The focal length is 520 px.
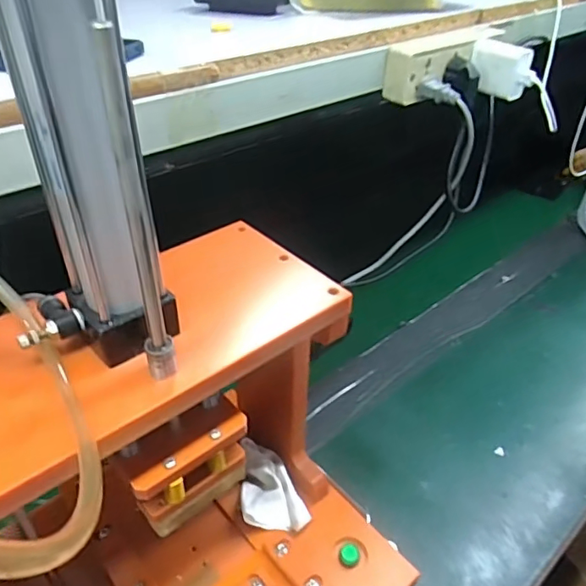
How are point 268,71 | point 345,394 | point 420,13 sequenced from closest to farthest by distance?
point 268,71 < point 420,13 < point 345,394

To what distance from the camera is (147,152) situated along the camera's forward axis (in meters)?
0.394

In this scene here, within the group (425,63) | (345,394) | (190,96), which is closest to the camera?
(190,96)

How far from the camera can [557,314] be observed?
2.991 ft

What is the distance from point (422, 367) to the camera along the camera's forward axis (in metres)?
0.769

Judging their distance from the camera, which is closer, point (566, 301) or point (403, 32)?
point (403, 32)

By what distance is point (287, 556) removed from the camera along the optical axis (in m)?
0.394

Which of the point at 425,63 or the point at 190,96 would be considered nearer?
the point at 190,96

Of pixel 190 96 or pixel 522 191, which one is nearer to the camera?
pixel 190 96

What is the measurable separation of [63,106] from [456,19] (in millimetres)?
524

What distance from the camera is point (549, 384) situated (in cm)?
76.5

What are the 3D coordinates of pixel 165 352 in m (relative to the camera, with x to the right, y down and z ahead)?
(-0.065, 0.031, 0.268)

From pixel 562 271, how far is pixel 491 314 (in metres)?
0.235

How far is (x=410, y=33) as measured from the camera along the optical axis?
54.8cm

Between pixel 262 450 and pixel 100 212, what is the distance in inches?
11.77

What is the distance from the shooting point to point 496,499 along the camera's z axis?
0.621 meters

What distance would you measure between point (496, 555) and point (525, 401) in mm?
240

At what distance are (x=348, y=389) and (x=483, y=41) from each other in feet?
1.533

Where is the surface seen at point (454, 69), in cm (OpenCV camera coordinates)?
(17.2, -23.8, 55.7)

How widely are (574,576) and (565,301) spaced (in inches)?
18.60

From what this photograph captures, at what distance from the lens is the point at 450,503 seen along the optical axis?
61.1cm

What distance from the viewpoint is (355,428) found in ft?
2.211

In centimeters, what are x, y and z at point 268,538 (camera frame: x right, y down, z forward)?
(-1.9, 18.9, 40.3)
